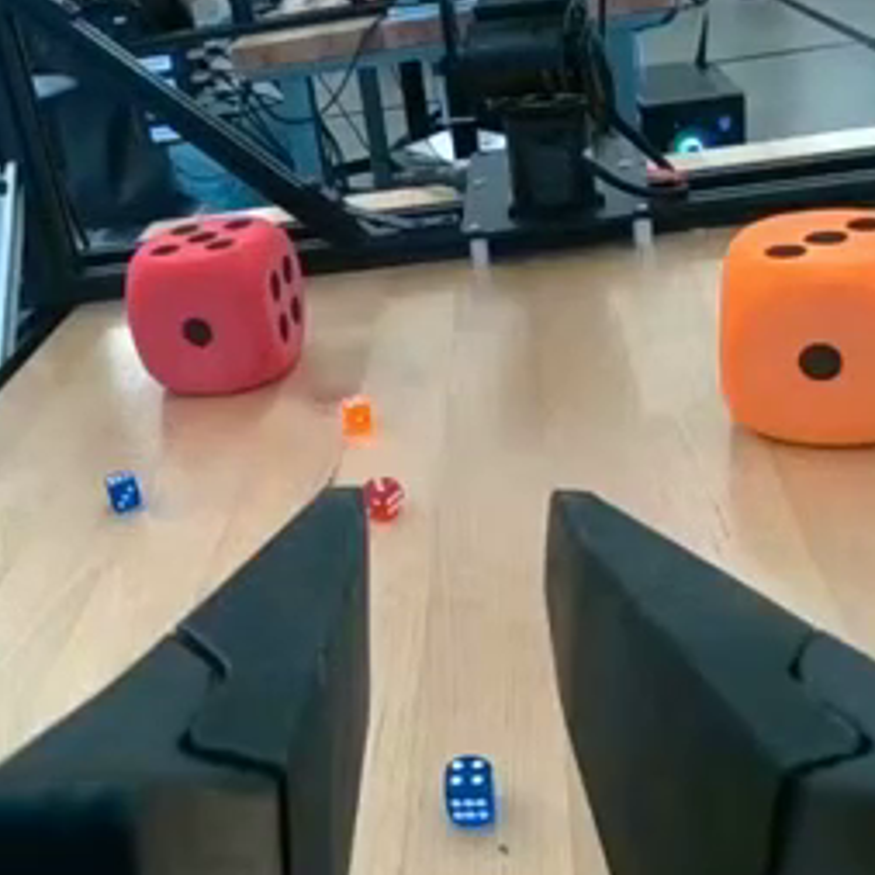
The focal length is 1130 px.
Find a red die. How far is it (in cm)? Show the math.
Pixel: (212, 278)
Edge pixels: (126, 304), (302, 304)
Apparent size = 302 - 126 = 176 px
Physical size ≈ 9.9 cm
Distance = focal length * physical size / apparent size = 1130 * 9.9 / 176 = 63.6 cm
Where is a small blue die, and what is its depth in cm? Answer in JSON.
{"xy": [465, 769], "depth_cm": 32.5}
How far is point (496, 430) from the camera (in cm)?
53.6
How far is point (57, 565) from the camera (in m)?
0.490
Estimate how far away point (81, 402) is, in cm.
65.2
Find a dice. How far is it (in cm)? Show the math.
Pixel: (828, 268)
Edge pixels: (824, 212), (824, 444)
Apparent size = 444 - 212 = 232 px
Physical size ≈ 10.0 cm
Distance = focal length * physical size / apparent size = 1130 * 10.0 / 232 = 48.7 cm
